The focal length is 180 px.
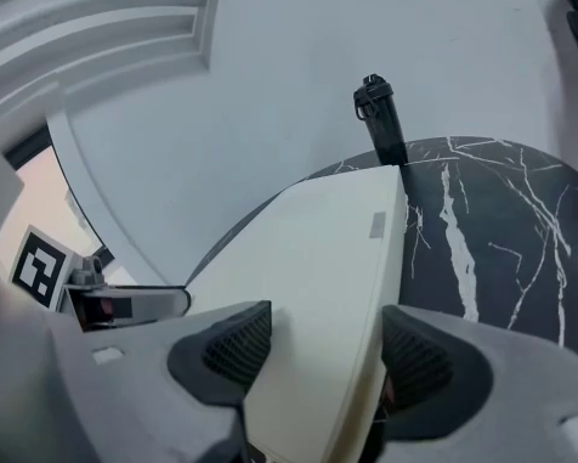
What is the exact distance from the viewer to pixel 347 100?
0.660m

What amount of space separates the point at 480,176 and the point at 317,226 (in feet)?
0.922

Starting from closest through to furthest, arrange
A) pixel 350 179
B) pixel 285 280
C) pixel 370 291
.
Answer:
pixel 370 291 → pixel 285 280 → pixel 350 179

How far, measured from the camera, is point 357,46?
487 mm

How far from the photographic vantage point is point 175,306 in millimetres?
171

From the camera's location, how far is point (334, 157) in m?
0.881

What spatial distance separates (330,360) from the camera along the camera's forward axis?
0.264 feet

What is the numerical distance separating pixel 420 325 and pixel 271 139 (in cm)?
120.1

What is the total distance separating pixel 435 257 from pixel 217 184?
1.240 m

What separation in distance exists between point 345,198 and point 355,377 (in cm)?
14.8

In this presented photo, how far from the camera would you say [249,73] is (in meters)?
0.871

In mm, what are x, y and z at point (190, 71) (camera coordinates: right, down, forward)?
(-749, -1091, 968)

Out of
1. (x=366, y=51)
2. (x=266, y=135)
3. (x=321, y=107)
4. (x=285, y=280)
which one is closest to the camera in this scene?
(x=285, y=280)

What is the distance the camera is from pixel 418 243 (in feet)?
0.575

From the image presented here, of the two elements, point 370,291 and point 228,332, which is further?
point 370,291

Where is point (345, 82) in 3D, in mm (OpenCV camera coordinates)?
(222, -643, 615)

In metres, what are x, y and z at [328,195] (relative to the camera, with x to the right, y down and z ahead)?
(0.044, -0.041, 0.199)

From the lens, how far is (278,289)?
12.8 cm

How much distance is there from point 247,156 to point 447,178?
1.275 m

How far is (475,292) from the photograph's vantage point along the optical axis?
0.327ft

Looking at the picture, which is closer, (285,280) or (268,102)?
(285,280)

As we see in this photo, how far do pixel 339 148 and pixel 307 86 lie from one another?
347 millimetres

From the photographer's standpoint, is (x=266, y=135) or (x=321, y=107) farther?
(x=266, y=135)
